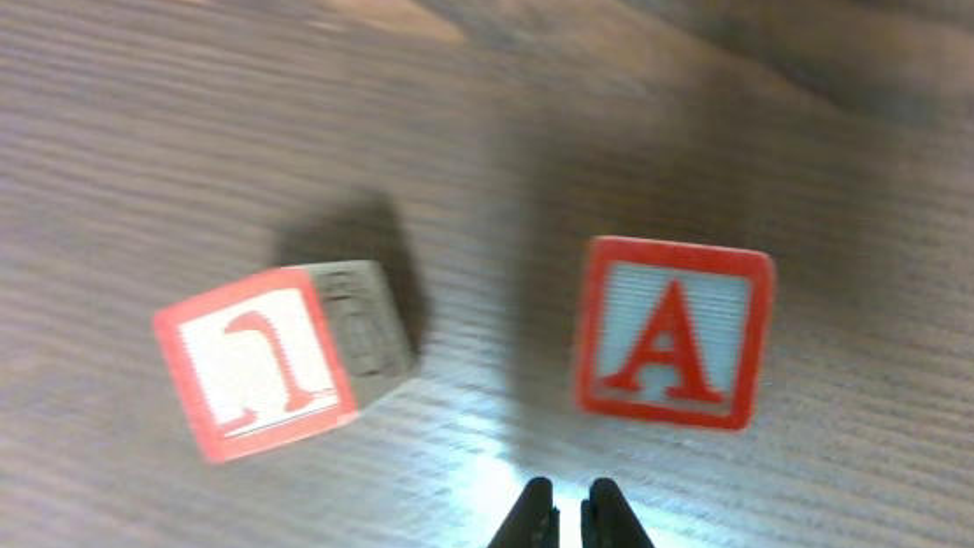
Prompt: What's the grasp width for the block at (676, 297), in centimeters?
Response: 3.0 centimeters

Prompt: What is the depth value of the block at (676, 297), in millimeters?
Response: 92 millimeters

